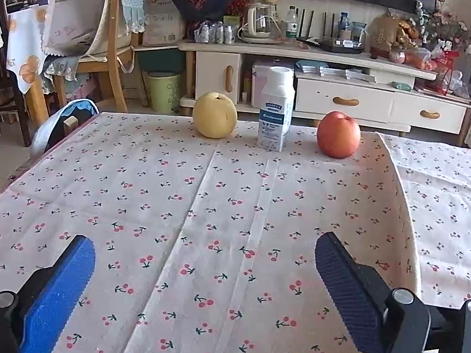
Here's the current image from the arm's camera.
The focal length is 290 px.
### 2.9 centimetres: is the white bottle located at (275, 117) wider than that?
Yep.

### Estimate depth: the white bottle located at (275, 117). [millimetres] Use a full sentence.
The white bottle located at (275, 117) lies at roughly 456 millimetres from the camera.

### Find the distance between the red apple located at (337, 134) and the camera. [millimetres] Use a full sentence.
The z-distance from the camera to the red apple located at (337, 134) is 438 millimetres.

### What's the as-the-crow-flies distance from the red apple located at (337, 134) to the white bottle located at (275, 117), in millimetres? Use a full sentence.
A straight line from the red apple located at (337, 134) to the white bottle located at (275, 117) would be 108 millimetres long.

